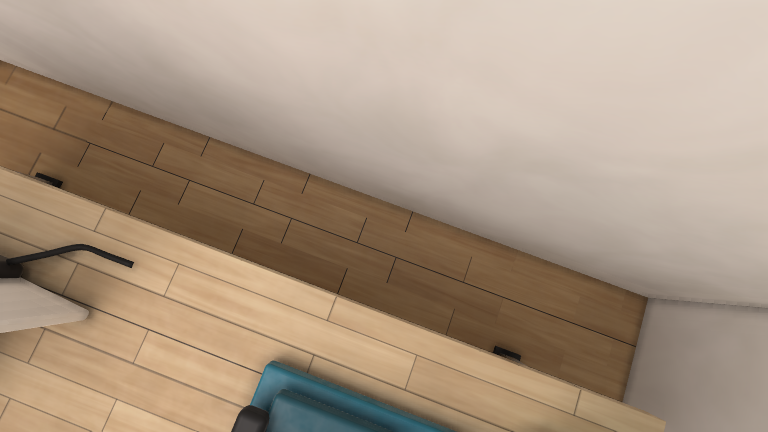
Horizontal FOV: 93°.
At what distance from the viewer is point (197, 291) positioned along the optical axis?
2.830 ft

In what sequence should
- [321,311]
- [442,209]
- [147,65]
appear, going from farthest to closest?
[442,209] > [147,65] > [321,311]

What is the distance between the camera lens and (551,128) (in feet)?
1.968

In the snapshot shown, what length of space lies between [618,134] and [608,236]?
0.568 m

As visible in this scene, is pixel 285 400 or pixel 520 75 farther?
pixel 285 400

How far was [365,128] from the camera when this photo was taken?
897 mm

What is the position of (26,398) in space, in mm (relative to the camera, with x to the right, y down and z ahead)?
(-798, 407, 820)

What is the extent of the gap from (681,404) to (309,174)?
1.667 m

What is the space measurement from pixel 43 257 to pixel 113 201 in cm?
93.1

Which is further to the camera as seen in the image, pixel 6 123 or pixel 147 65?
pixel 6 123

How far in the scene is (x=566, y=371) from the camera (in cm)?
156.4

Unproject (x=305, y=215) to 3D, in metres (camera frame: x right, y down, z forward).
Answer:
(-0.353, -0.002, 1.652)

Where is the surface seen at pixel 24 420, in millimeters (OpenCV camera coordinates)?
(-795, 452, 813)

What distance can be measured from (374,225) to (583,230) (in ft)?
2.818

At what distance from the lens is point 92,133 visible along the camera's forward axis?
1.697 metres

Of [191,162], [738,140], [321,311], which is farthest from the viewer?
[191,162]

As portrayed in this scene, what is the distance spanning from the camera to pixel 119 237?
0.880m

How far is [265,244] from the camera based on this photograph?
5.345ft

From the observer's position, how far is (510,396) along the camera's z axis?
837 millimetres

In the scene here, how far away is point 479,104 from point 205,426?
0.881 m

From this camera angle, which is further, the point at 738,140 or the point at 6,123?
the point at 6,123

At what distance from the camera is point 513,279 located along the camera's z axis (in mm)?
1621

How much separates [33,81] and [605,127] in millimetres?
2364
